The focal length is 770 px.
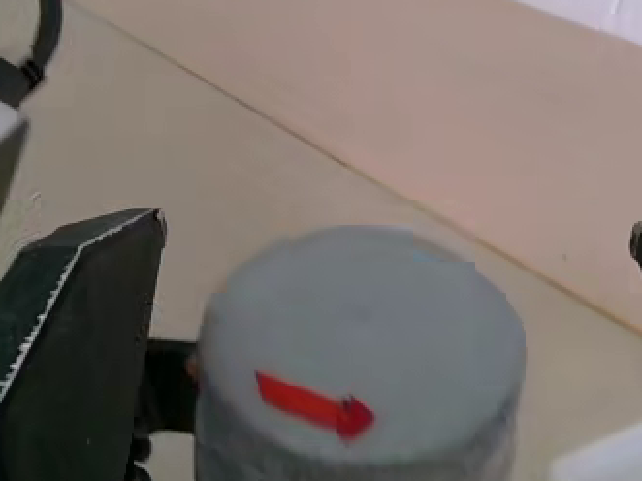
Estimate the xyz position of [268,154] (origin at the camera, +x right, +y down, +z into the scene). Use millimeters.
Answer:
(-32, -55, 476)

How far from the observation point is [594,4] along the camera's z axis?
2.481 feet

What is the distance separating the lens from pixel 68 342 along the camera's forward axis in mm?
73

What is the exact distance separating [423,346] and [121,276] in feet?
0.15

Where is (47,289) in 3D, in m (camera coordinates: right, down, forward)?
(-0.025, 0.004, 0.072)

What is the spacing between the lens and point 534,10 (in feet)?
2.58

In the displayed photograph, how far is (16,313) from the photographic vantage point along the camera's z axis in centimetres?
7.0

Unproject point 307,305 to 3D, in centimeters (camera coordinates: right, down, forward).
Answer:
(-0.2, 0.9, 11.8)

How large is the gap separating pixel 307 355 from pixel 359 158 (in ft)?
1.24

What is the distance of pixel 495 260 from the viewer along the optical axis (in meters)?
0.41

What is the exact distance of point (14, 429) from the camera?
6.3cm

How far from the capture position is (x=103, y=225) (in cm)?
9.4

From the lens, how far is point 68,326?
73mm

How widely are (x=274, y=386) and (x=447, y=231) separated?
330 millimetres

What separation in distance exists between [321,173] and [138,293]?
0.37m

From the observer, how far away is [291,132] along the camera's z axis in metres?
0.50
